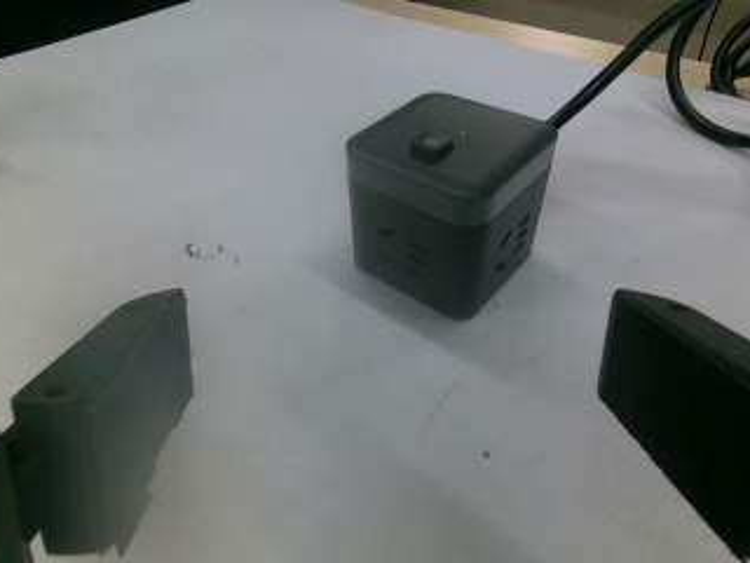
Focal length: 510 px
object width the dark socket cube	7 cm
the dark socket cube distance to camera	16 cm
